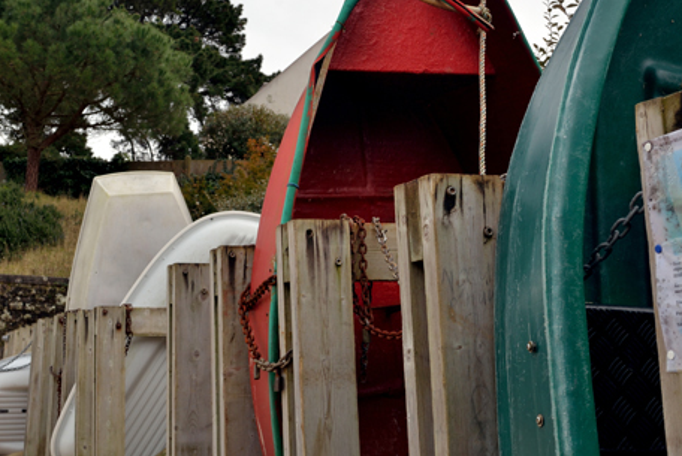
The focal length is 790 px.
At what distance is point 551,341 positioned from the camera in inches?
53.6

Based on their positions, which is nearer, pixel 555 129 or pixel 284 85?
pixel 555 129

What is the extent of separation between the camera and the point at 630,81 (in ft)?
5.35

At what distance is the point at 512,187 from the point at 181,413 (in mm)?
1841

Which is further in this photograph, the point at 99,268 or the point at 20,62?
the point at 20,62

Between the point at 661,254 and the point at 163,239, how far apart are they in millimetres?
5289

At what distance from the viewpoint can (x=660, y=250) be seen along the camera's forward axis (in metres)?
1.17

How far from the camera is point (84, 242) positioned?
6390mm

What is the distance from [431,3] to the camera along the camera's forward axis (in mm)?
2443

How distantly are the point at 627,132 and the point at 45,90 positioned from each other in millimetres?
19603

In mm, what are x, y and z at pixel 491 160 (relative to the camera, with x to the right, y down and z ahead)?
(597, -268, 3161)

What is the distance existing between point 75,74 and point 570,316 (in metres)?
19.1

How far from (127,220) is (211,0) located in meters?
28.0

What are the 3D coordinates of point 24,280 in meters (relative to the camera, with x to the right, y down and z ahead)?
(-4.57, 0.75, 11.30)

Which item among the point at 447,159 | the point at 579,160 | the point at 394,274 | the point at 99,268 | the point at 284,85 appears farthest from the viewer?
the point at 284,85

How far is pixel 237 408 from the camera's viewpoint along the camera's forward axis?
2.60 meters

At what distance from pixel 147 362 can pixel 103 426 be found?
46 centimetres

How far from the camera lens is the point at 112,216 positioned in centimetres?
606

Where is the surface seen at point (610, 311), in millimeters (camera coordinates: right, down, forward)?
(497, 154, 1473)

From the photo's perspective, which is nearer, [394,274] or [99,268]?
[394,274]

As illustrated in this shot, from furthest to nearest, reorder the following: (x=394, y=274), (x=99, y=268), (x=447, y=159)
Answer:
(x=99, y=268) → (x=447, y=159) → (x=394, y=274)

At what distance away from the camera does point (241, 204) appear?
591 inches

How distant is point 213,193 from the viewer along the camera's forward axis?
18.4 metres
